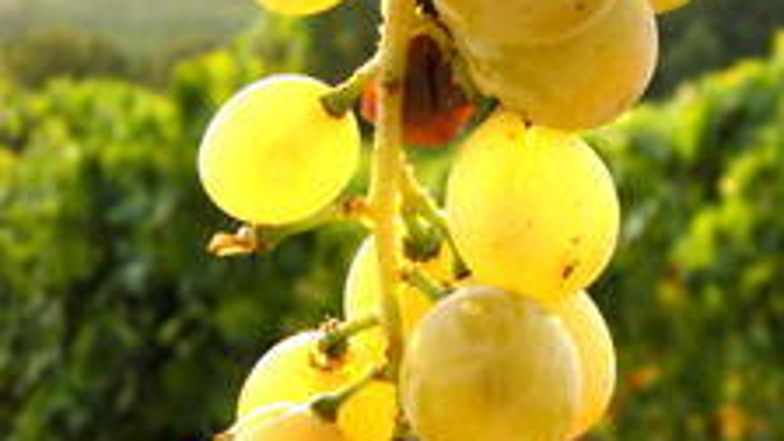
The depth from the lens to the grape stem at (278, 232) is 0.23 meters.
